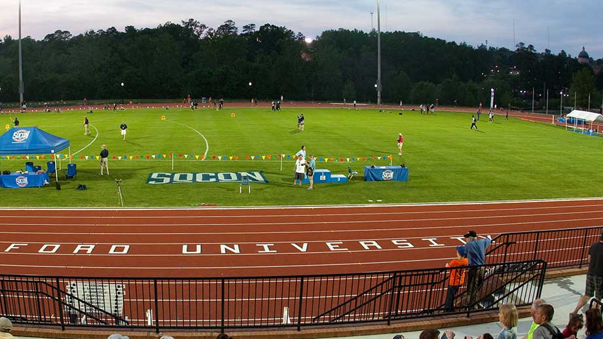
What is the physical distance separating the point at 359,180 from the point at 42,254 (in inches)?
750

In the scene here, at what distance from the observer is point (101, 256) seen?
21.8 m

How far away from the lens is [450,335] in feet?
39.4

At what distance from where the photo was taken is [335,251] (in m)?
23.3

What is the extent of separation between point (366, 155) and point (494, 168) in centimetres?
818

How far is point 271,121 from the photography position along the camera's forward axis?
72.5m

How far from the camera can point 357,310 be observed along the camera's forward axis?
16975 mm

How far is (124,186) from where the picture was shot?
3372 cm

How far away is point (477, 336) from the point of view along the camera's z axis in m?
13.4

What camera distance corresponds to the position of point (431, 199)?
32590mm

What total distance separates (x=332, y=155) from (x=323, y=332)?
34.2m

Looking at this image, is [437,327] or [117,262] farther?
[117,262]

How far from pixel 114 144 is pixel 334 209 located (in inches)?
1057

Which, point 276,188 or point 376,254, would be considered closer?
point 376,254

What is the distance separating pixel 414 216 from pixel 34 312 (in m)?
17.3

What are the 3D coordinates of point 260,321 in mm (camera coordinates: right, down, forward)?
(-925, 3457, 15279)

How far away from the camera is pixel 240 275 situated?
20292 millimetres

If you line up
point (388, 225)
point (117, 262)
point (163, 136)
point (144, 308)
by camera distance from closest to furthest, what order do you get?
point (144, 308), point (117, 262), point (388, 225), point (163, 136)

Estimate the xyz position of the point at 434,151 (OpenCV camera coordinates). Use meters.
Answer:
(9.01, -1.14, 50.07)

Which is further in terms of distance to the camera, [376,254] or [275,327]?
[376,254]

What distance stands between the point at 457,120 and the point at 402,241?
59367 millimetres

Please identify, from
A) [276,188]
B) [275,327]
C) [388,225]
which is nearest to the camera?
[275,327]

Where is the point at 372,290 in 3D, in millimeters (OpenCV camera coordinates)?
(1525, 2695, 15387)
